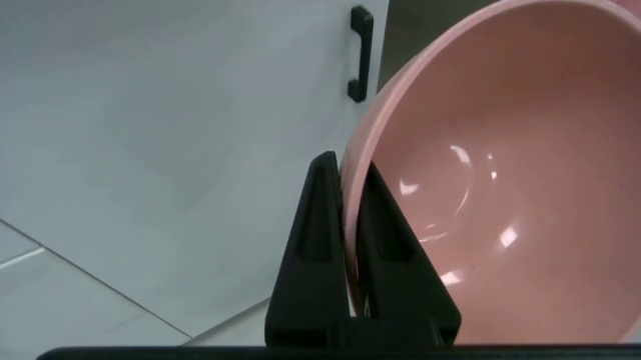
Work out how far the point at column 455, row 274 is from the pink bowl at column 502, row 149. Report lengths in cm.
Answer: Around 6.6 centimetres, point to point.
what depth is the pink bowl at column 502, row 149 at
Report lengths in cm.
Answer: Looks like 16.1 centimetres.
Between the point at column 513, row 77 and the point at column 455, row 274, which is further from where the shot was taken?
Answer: The point at column 455, row 274 is further.
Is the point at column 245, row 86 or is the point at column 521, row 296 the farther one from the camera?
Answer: The point at column 245, row 86 is the more distant one.
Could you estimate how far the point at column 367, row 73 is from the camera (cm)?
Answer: 34.6 centimetres from the camera.
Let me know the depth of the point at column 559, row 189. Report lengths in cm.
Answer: Close to 15.8 centimetres.
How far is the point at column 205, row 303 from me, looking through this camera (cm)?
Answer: Looks like 58.1 centimetres.
